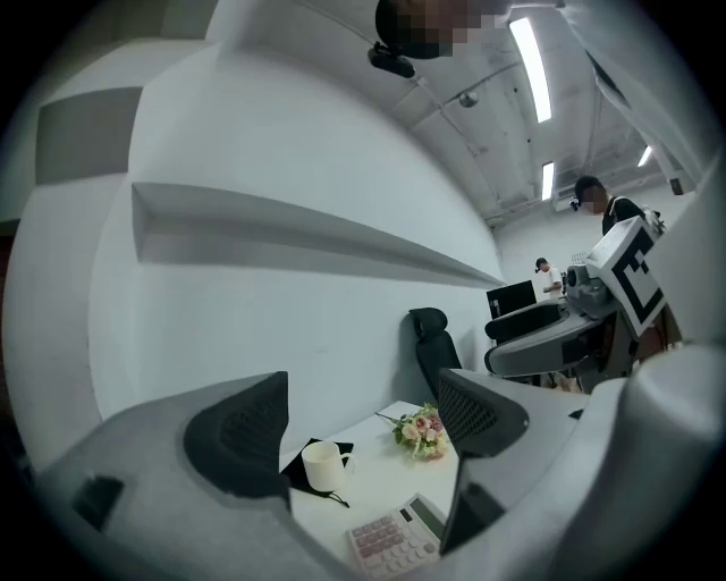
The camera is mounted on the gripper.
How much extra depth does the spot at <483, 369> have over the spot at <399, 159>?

590 mm.

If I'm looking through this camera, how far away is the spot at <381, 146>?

931 mm.

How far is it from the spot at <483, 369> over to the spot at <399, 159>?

2290 mm.

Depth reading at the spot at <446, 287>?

1363 mm.

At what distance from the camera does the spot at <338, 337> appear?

635 mm.

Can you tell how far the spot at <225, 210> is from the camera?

402 mm.

